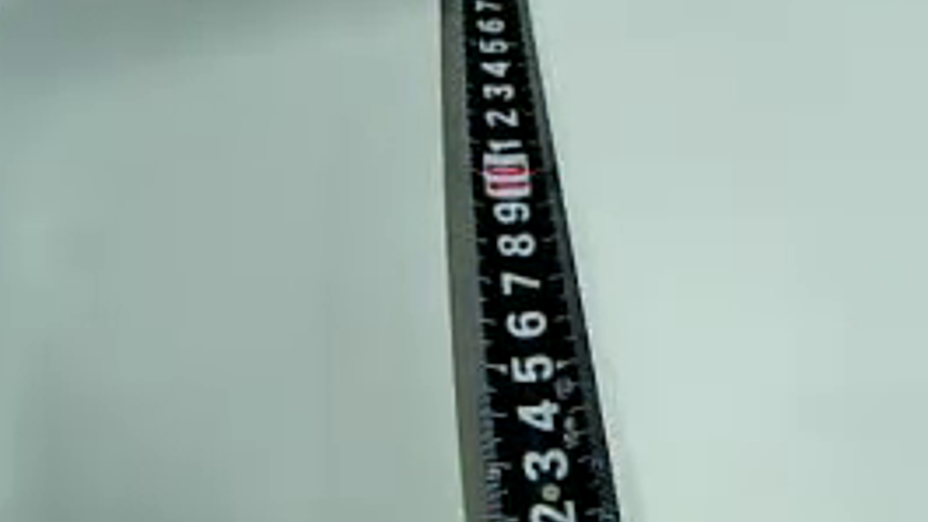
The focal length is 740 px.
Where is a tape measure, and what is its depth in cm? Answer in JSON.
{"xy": [544, 485], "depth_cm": 12.2}
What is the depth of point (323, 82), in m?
0.209
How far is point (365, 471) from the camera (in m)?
0.139
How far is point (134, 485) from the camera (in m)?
0.131
